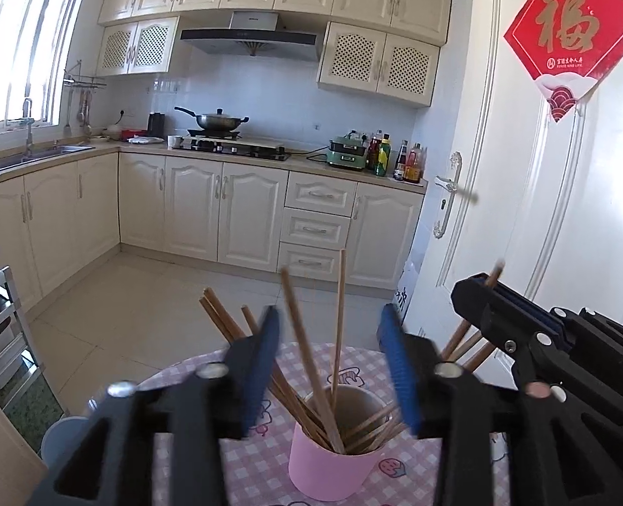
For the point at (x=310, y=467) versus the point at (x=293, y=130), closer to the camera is the point at (x=310, y=467).
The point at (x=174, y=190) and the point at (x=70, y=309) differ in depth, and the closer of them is the point at (x=70, y=309).
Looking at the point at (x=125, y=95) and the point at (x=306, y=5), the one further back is the point at (x=125, y=95).
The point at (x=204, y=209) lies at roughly 1.8 metres from the camera.
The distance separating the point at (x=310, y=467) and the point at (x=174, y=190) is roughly 1.9 metres.
